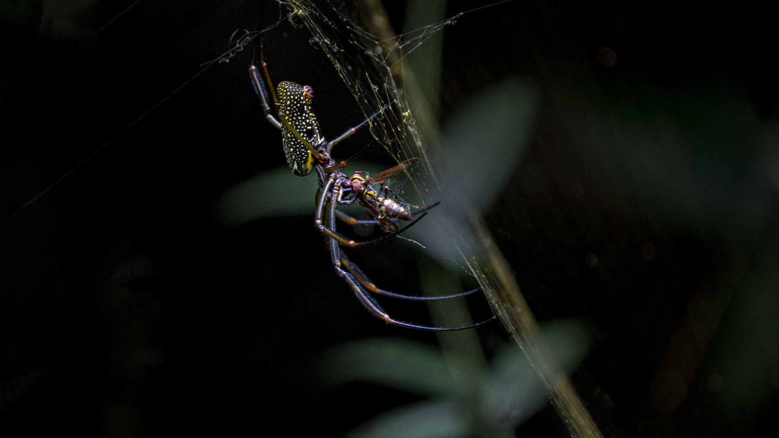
Please report the distance between the lens and the wasp. Measure in millimetres.
101 millimeters

